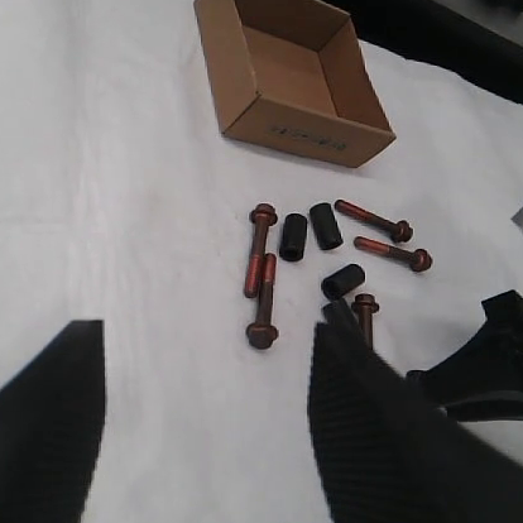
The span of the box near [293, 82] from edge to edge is 17.2 centimeters.
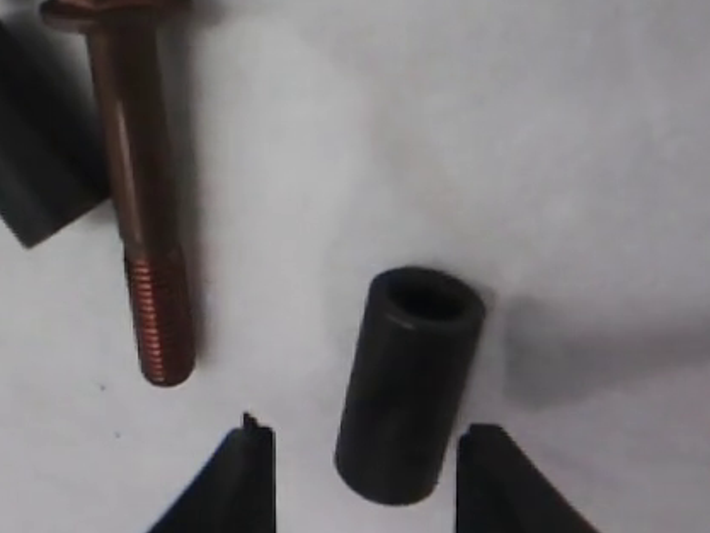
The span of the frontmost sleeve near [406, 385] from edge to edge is 1.8 centimeters.
